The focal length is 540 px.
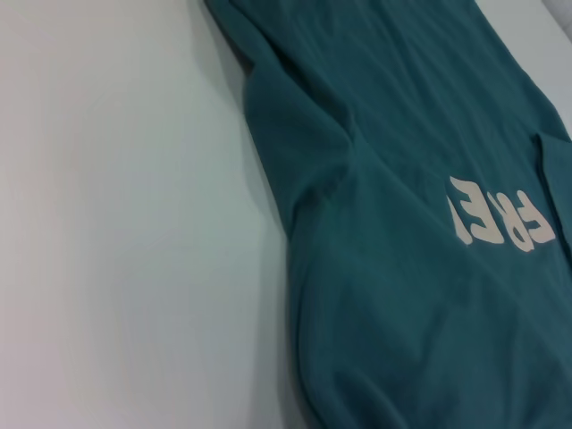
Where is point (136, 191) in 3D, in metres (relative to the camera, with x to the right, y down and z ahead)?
(-0.060, -0.011, 0.228)

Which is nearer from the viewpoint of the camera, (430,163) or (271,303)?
(271,303)

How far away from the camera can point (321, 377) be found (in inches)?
8.44

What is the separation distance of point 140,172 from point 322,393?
119 mm

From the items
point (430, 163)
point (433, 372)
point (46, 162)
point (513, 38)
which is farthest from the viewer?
point (513, 38)

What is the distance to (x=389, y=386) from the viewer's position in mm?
231

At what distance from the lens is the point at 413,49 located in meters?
0.477

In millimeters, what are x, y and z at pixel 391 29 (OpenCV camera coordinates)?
(96, -163, 473)

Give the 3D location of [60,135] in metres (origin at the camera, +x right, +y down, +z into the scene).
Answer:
(-0.089, -0.033, 0.222)

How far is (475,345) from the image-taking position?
275 mm

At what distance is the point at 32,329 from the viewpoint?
175mm

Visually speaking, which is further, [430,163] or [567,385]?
[430,163]

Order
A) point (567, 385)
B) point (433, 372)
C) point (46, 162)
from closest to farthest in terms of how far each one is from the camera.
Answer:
point (46, 162) → point (433, 372) → point (567, 385)

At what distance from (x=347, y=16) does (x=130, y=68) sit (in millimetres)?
233

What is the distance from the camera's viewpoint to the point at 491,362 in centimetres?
27.5

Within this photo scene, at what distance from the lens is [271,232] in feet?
0.853

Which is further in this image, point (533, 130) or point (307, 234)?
point (533, 130)

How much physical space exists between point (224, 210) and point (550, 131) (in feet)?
1.417

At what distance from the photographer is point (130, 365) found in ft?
0.613

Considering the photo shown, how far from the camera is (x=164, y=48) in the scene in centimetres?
29.0

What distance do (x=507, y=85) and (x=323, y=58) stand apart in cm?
27.6

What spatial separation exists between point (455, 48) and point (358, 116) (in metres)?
0.234

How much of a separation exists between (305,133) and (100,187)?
0.110 meters
